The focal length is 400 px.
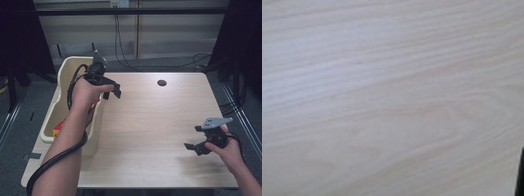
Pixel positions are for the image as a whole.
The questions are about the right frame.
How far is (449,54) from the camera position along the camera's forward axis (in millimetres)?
359

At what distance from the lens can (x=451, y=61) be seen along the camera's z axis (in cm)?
35.8

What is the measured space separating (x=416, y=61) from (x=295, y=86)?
0.105 metres

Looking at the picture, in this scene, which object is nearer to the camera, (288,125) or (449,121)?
(288,125)

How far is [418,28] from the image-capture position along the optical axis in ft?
1.147

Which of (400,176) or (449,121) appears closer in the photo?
(400,176)

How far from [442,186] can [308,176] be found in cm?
11.4

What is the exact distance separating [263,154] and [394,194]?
109mm

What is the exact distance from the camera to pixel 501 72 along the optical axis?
0.379 meters

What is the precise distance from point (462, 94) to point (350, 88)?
0.332 ft

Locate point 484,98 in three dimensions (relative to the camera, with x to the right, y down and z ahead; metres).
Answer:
(0.077, 0.001, 0.367)

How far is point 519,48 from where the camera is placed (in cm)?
39.3

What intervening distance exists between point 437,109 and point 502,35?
0.320ft

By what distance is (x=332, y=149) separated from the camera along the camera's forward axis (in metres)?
0.299

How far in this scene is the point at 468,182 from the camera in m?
0.346

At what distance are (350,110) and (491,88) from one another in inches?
5.26

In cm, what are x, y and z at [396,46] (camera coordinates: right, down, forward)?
(0.1, -4.1, 33.8)

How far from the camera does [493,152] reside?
1.190 ft

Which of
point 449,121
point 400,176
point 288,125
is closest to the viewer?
point 288,125

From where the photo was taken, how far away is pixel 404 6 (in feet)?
1.137

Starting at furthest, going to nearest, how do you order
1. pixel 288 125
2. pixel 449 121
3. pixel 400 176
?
pixel 449 121, pixel 400 176, pixel 288 125

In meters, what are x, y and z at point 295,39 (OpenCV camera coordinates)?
(-0.074, -0.045, 0.301)
